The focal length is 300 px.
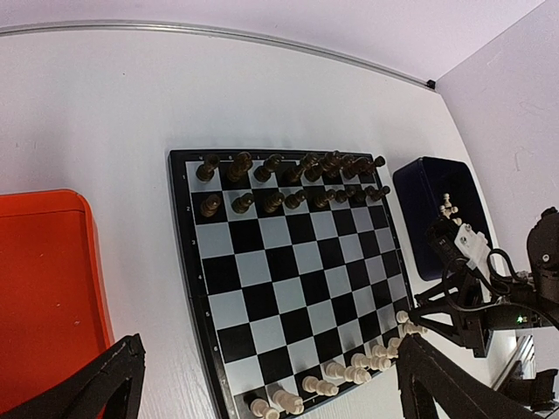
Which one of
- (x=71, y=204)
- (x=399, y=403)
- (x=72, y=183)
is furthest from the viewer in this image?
(x=399, y=403)

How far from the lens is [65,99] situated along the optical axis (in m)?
0.255

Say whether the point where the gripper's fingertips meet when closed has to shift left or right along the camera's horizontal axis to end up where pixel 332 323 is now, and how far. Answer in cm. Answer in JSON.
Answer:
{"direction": "right", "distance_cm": 6.4}

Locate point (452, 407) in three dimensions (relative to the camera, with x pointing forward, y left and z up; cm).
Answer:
(5.5, -4.7, -5.2)

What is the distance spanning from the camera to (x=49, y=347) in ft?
0.592

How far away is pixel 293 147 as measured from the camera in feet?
1.206

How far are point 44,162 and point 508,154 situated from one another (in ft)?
2.849

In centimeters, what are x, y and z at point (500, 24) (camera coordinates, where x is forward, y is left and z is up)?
(47.3, -55.0, 43.6)

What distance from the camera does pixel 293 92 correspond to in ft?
1.327

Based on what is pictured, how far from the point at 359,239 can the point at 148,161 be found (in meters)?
0.253

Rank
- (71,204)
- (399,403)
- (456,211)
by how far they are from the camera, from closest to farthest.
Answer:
(71,204), (399,403), (456,211)

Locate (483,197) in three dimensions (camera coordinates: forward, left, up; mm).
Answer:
(613, -530, 18)

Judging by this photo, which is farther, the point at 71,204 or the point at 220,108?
the point at 220,108

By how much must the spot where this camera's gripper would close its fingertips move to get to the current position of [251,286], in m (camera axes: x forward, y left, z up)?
(0.174, 0.018, -0.023)

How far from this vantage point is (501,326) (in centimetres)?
21.3

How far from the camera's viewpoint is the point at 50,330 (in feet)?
0.610

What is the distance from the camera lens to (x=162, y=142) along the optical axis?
29.1 cm

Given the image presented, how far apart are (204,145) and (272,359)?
0.750 feet

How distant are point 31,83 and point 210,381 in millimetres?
364

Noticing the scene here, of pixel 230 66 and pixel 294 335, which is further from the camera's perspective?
pixel 230 66

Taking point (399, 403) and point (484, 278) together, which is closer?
point (484, 278)

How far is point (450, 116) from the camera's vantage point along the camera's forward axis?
660 millimetres

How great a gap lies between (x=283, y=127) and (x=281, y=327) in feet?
0.791

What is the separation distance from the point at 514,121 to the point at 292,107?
0.581 m

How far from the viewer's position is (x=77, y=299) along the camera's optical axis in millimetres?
206

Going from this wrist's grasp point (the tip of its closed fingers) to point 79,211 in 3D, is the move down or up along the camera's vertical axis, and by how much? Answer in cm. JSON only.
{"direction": "up", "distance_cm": 4.7}

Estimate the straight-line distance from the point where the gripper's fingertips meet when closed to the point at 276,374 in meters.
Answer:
0.187
